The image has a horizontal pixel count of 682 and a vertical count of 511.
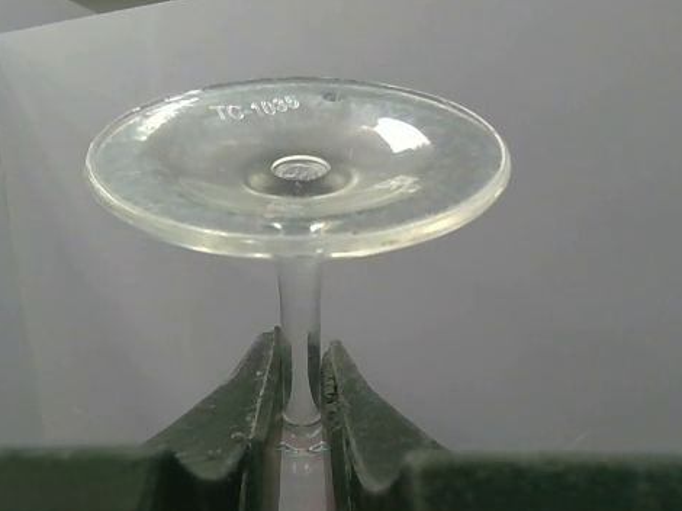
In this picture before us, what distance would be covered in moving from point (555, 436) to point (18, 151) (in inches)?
30.80

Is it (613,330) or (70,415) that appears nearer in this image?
(613,330)

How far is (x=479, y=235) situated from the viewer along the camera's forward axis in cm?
66.0

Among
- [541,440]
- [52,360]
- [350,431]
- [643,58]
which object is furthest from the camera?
[52,360]

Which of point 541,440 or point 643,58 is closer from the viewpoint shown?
point 643,58

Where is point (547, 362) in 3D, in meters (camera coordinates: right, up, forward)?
(0.242, -0.126, 0.675)

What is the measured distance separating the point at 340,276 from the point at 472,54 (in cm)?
28.8

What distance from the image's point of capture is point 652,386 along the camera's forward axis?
666 millimetres

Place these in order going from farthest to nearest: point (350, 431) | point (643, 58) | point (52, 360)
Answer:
point (52, 360) > point (643, 58) > point (350, 431)

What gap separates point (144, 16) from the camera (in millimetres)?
679

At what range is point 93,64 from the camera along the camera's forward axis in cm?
70.4

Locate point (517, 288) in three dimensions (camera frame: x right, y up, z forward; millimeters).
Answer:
(202, -38, 664)

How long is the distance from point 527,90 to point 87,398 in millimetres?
683

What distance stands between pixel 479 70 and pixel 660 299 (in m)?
0.327

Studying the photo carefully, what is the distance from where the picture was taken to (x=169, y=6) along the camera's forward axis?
67.2 centimetres

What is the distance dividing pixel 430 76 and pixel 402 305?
0.860 ft

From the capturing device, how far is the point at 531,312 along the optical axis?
0.668m

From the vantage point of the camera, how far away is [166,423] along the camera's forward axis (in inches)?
29.60

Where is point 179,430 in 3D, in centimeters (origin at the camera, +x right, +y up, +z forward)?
(-2.5, -2.7, 8.5)

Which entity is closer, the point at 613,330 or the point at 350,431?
the point at 350,431

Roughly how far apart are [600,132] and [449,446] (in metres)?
0.403

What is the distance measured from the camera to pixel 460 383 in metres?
0.690

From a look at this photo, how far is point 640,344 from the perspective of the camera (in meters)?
0.660
